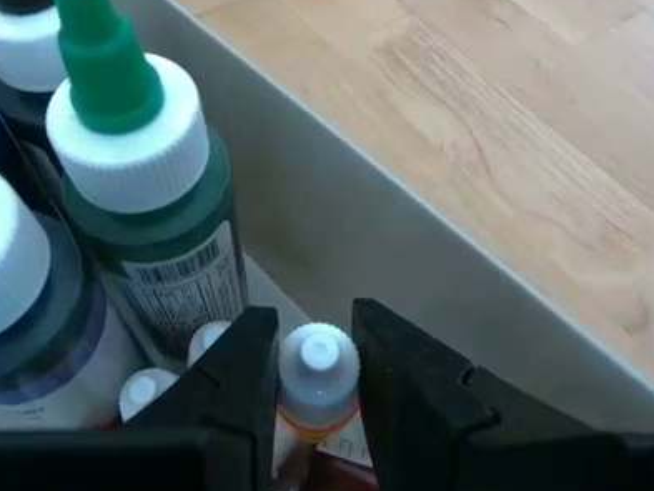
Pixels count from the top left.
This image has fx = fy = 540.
Depth reading at the spot at (265,458)? A rough figure will do. Reply in plain English. 0.07 meters from the camera.
distance from camera to the spot at (327,476)? A rough figure will do. Reply in plain English. 0.14 meters or so.
Taking depth into account, what's the distance between the spot at (348,475) and the spot at (491,25)? A rough figure will do. Reply in plain English. Close to 0.22 meters.
Please tell me the depth of the spot at (348,475) as seen from the camera. A rough figure will do. Reply in plain English. The spot at (348,475) sits about 0.14 meters away.
camera to the spot at (393,357) distance pls
A rough figure will do. Reply in plain English. Depth: 0.08 meters.
Depth to the spot at (501,89), please. A rough figure will do. Reply in plain English. Roughly 0.25 meters from the viewpoint.
